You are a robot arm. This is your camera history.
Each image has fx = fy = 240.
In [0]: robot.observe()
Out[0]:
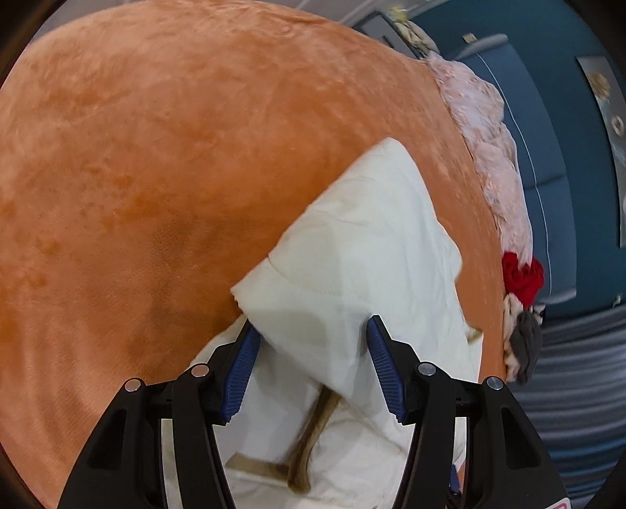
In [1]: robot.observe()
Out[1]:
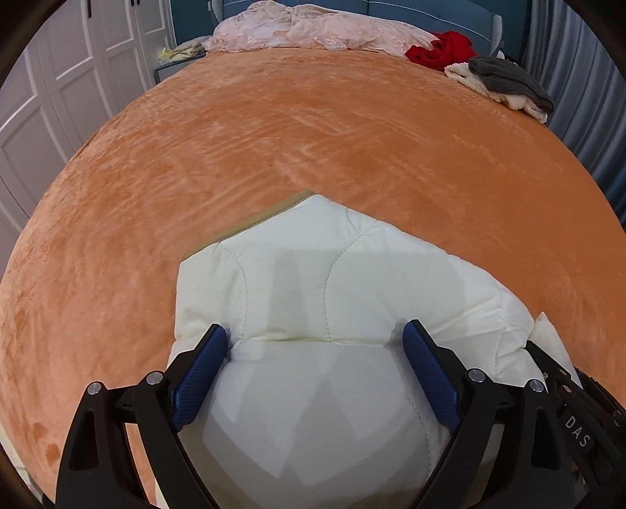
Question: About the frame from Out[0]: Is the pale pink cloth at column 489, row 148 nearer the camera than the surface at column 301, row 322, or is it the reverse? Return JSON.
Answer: {"answer": "surface at column 301, row 322"}

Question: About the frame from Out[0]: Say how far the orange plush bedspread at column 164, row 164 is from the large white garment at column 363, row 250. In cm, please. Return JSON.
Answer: {"answer_cm": 12.3}

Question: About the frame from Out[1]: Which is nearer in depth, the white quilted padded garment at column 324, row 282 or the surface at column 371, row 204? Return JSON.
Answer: {"answer": "white quilted padded garment at column 324, row 282"}

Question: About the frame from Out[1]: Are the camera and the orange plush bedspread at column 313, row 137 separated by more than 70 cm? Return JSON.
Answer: {"answer": false}

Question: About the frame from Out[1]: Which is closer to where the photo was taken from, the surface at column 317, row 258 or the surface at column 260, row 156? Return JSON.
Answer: {"answer": "surface at column 317, row 258"}

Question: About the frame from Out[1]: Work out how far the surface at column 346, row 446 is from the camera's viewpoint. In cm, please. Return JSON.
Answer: {"answer_cm": 8.1}

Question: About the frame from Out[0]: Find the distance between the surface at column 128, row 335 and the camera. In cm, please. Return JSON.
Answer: {"answer_cm": 8.8}

